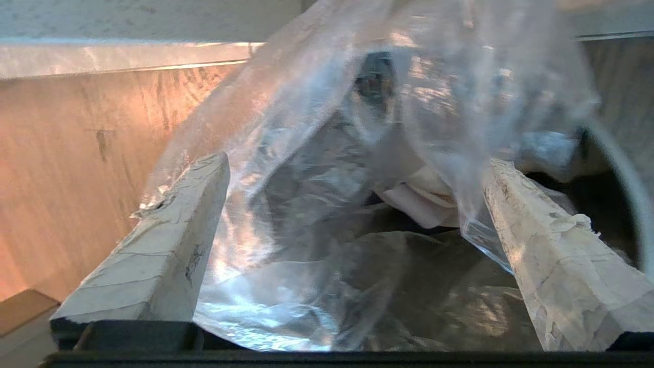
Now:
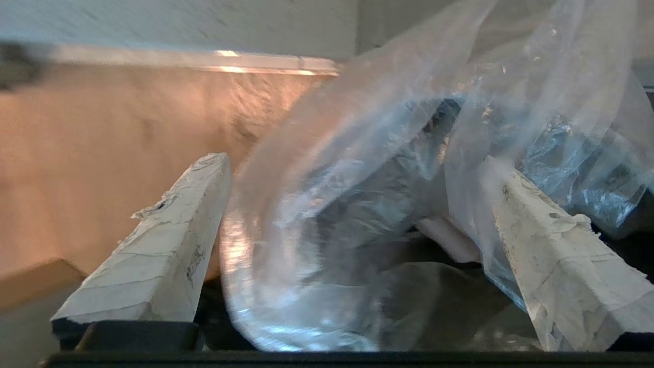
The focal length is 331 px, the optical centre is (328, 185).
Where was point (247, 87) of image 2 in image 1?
[199, 83]
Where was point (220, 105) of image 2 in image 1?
[174, 105]
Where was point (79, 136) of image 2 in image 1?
[28, 157]
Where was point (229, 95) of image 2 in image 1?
[182, 93]
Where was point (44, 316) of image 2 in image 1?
[18, 352]
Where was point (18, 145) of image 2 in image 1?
out of view
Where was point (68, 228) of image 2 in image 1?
[32, 255]
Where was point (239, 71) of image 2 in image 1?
[189, 67]
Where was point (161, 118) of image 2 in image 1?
[114, 127]
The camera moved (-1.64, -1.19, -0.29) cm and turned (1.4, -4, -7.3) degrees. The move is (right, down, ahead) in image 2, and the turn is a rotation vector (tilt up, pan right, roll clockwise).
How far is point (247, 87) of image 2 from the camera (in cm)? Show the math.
Same point in image 1: (199, 83)
Lens distortion: small
Without the rotation = (199, 83) rotated by (-1.4, 4, 7.3) degrees = (239, 80)
Disparity in x = 239 - 247 = -8 px, too small to triangulate
Depth by eye ~ 62.7 cm
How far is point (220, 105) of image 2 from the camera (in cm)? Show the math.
Same point in image 1: (174, 105)
Lens distortion: small
Without the rotation = (174, 105) rotated by (-1.4, 4, 7.3) degrees = (212, 99)
Disparity in x = 212 - 220 = -8 px, too small to triangulate
Depth by eye ~ 68.0 cm
